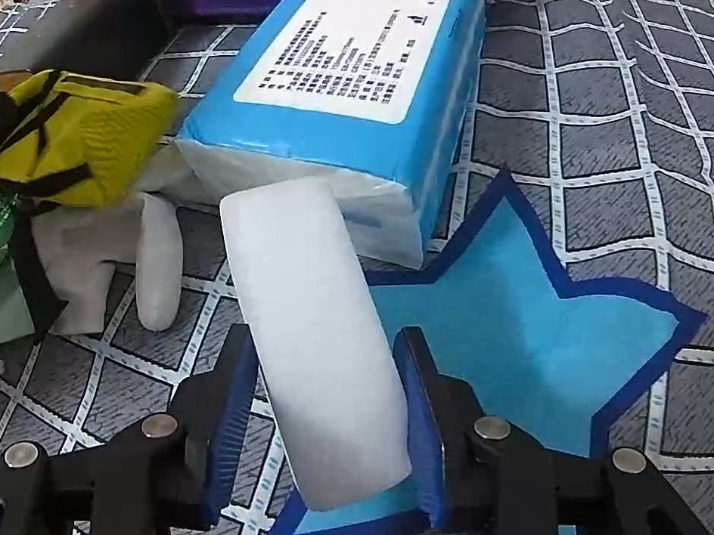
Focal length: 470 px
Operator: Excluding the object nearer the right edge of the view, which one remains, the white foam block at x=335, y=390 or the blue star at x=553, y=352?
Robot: The white foam block
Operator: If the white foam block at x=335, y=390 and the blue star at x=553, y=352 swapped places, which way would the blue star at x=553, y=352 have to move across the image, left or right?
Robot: Left
